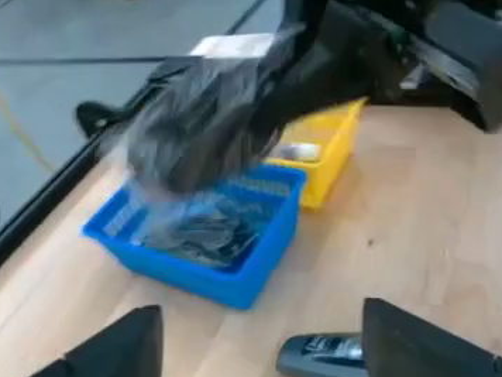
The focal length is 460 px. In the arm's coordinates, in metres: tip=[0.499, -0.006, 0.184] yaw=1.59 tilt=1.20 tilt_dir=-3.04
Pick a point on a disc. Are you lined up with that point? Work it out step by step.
Disc: at (200, 117)
Spot straight below the gripper: below the picture
Gap right in the picture: about -0.022 m
Gap up in the picture: about 0.145 m
Picture right, in the arm's axes = (cos(yaw), sin(yaw)) = (cos(1.59), sin(1.59)) = (-0.019, 1.000)
Picture up, in the arm's axes = (-sin(yaw), cos(yaw)) = (-1.000, -0.019)
Move = gap right * picture right + gap up * picture up = -0.022 * (-0.019, 1.000) + 0.145 * (-1.000, -0.019) = (-0.145, -0.025) m
Target = tip + move = (0.499, -0.006) + (-0.145, -0.025) = (0.354, -0.031) m
Distance to move = sqrt((-0.145)^2 + (-0.025)^2) = 0.147 m
Lined up (within 0.02 m)? 0.147 >= 0.02, so no
